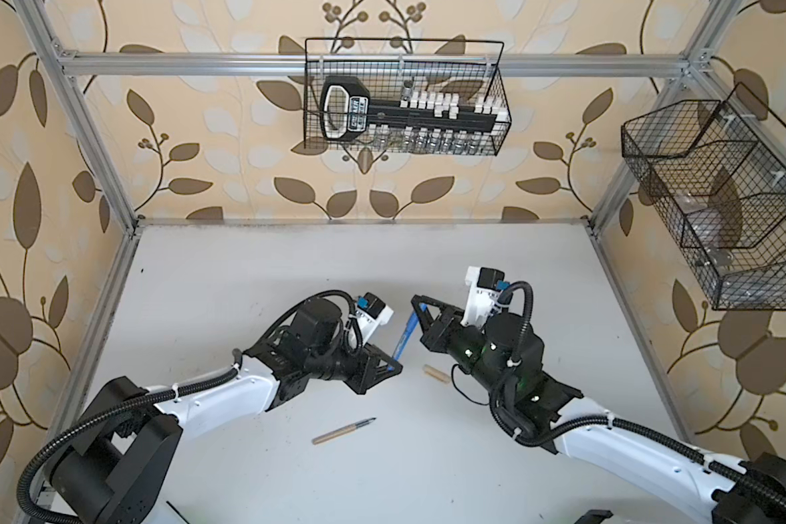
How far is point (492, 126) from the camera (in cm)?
85.1
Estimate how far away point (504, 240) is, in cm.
123.3
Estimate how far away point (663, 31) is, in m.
0.895
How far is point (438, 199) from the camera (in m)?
1.214
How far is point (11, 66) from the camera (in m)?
0.842
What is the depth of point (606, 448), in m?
0.529
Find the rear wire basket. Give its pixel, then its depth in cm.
(400, 95), 82.2 cm
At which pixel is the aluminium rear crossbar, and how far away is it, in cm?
(441, 65), 91.6 cm
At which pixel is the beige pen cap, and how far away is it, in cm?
(444, 377), 95.0 cm
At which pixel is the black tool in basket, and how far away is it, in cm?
(349, 110), 84.7 cm
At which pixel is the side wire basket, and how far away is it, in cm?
(764, 224), 73.4 cm
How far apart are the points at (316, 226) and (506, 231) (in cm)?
47.2
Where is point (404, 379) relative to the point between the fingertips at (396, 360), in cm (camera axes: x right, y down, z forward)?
1.2, 3.0, -1.0
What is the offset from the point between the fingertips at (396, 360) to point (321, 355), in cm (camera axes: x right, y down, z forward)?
-12.2, -3.0, -12.3
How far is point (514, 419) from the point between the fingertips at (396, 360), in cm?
24.1
